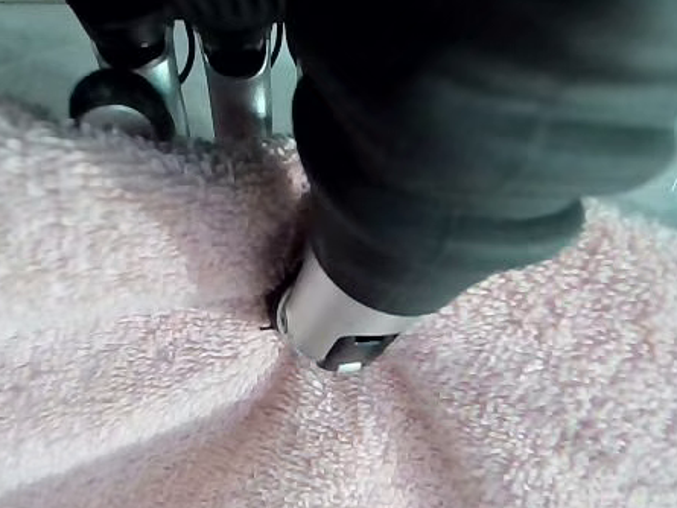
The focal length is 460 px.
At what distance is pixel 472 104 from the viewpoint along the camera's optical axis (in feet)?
0.179

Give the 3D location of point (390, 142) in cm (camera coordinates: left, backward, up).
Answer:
(-0.7, -6.1, 1.5)

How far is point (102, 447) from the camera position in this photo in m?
0.107

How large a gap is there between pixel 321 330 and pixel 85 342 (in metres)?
0.059

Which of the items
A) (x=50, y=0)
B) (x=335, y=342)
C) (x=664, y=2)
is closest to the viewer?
(x=664, y=2)

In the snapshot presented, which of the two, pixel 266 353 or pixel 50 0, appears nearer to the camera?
pixel 266 353

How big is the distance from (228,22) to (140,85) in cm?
3.6

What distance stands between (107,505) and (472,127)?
0.371ft

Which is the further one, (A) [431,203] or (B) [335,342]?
(B) [335,342]

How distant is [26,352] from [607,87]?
125 millimetres

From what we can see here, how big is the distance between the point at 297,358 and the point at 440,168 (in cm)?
6.6

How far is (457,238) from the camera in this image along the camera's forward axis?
72 millimetres

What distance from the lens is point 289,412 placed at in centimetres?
11.1

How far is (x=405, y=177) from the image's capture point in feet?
0.213

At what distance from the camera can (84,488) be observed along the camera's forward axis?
10.7 cm

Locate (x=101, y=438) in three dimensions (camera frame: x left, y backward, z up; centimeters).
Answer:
(5.6, -10.6, -4.3)

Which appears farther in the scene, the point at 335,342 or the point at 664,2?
the point at 335,342

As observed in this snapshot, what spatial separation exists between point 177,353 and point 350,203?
0.205ft

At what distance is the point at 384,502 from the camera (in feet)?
0.367

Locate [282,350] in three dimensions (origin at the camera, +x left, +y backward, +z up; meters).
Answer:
(0.014, -0.112, -0.023)

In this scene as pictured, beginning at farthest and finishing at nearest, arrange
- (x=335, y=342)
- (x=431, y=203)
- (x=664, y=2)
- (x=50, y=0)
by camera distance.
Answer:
(x=50, y=0)
(x=335, y=342)
(x=431, y=203)
(x=664, y=2)

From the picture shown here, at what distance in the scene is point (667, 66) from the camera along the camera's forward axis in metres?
0.052

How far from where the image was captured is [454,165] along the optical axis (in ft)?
0.200
